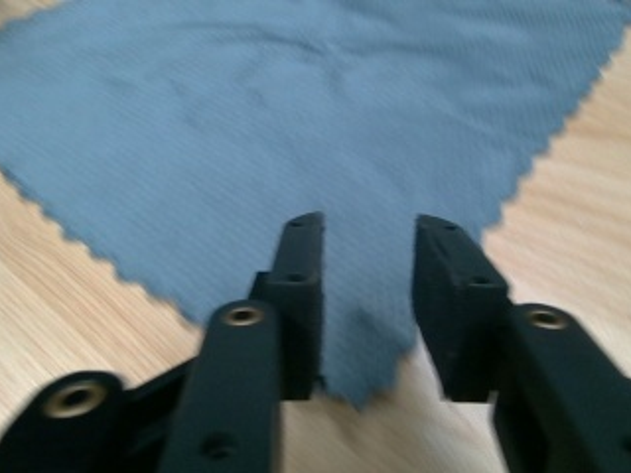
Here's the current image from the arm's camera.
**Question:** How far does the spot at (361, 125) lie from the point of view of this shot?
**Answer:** 16.7 cm.

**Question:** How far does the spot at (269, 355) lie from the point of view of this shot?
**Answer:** 6.1 cm.

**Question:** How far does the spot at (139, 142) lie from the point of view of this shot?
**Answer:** 17.0 cm.

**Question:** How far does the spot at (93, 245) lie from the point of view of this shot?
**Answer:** 14.4 cm.

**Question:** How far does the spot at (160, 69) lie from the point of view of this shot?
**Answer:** 19.4 cm.

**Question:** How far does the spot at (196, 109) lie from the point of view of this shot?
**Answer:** 17.7 cm.

